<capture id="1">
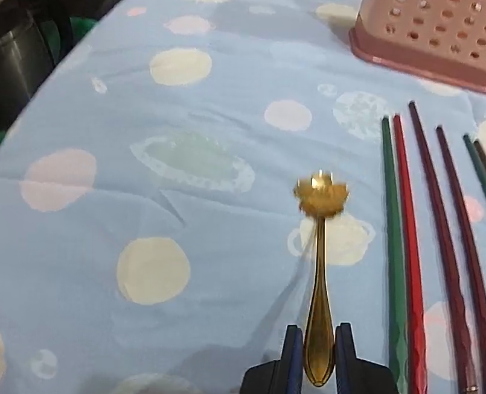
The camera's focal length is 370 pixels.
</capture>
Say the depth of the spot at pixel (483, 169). 0.213 meters from the camera.
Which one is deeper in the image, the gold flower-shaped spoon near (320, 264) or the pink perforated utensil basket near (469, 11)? The pink perforated utensil basket sits farther back.
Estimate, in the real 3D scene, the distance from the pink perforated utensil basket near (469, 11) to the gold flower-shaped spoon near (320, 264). Around 0.222 meters.
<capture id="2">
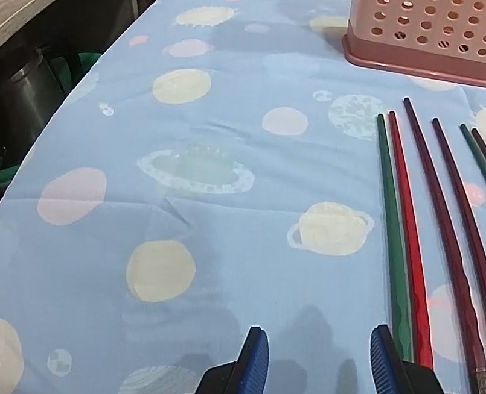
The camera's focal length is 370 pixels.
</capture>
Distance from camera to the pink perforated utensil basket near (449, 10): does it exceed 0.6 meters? No.
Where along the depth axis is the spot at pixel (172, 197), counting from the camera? It's 0.205 meters away.
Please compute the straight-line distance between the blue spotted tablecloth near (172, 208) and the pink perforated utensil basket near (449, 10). That's roughly 0.248 meters.
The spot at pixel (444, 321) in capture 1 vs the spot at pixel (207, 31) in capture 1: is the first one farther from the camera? No.
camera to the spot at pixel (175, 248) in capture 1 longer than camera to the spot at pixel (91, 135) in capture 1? No.
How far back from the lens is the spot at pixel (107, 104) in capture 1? Depth: 0.231 meters.
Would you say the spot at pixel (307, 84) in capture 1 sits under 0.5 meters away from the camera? Yes.
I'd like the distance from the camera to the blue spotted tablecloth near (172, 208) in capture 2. 0.200 meters from the camera.
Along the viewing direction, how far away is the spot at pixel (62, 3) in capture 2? Approximately 0.500 meters.
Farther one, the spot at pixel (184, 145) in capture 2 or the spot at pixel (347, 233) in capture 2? That's the spot at pixel (184, 145) in capture 2.
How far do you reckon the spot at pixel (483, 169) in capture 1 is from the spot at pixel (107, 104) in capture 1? Around 0.255 meters, point to point.
